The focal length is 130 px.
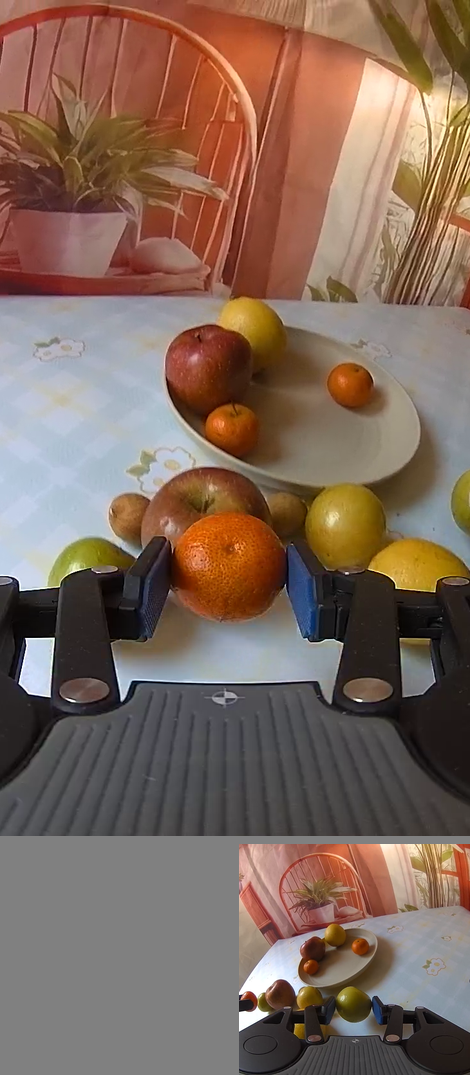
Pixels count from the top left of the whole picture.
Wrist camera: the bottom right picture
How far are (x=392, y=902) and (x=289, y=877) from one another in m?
0.46

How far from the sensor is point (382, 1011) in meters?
0.10

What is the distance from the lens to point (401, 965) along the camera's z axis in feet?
0.78

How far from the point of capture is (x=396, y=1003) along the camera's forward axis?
18.6cm

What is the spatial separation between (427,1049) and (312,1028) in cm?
5.9

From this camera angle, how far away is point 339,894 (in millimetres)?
499

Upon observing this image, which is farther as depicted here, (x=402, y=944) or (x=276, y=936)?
(x=276, y=936)

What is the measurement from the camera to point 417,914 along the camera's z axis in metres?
0.37

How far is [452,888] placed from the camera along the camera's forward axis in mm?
359

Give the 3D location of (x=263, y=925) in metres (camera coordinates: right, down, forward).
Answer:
(-0.573, -0.224, 0.683)

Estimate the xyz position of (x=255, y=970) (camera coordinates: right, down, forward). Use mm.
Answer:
(-436, 42, 469)

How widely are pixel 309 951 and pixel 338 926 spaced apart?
98 millimetres

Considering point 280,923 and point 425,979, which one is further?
point 280,923

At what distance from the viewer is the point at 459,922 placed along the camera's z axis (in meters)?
0.28

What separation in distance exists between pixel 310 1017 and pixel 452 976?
219 mm

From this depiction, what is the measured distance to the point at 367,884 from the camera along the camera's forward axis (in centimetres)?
45.4

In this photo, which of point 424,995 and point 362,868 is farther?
point 362,868
